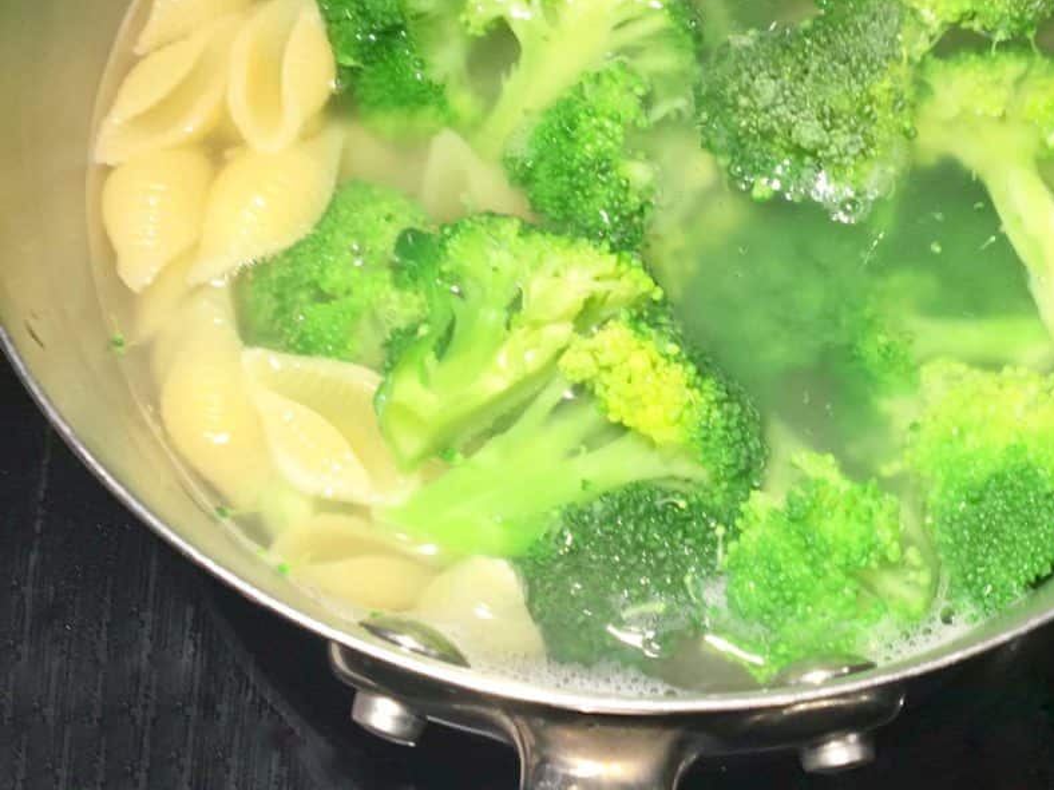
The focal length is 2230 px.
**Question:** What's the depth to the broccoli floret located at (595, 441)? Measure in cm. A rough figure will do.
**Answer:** The photo places the broccoli floret located at (595, 441) at a depth of 33 cm.

